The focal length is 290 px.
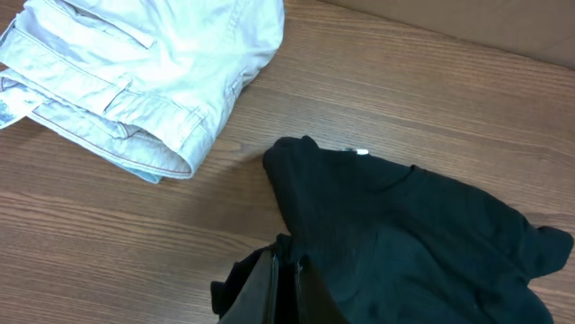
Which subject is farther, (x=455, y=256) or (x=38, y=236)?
(x=455, y=256)

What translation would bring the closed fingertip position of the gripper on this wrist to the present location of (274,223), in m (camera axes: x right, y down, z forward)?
(-0.018, 0.050, 0.309)

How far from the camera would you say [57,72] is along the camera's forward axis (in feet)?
0.999

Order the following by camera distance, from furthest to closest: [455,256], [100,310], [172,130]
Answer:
[455,256] → [100,310] → [172,130]

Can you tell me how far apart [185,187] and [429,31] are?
0.462 metres

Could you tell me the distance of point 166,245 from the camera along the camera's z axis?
38.2 centimetres

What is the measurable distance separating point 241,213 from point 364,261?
17.9 cm

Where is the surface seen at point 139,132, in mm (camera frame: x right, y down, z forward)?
(-168, -34, 329)

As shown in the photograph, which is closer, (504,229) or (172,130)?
(172,130)

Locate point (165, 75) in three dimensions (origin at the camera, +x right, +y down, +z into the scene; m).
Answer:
(-0.140, -0.100, 0.331)

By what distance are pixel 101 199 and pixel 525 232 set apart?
0.595 metres

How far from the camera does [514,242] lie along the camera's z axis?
0.416 m

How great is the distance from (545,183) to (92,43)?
67.8 cm

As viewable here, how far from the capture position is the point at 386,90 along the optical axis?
0.458 metres

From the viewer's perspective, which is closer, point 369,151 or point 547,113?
point 369,151

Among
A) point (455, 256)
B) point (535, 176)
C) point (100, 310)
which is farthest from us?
point (535, 176)

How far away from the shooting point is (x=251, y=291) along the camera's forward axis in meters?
0.067

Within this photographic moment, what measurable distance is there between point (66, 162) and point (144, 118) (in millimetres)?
187

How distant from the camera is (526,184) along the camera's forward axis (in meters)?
0.469

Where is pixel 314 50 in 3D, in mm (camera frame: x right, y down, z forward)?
(39, -173, 451)

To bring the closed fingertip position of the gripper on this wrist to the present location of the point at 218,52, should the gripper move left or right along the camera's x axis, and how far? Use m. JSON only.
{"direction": "left", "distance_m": 0.079}

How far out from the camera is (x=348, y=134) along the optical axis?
43.9 cm

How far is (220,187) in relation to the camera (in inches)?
15.82

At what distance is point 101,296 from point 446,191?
489 mm

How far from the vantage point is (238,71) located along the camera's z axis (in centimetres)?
31.4

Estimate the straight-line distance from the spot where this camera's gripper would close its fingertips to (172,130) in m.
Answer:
0.222

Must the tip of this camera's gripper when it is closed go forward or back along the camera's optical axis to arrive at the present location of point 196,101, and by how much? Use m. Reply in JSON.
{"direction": "forward", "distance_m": 0.200}
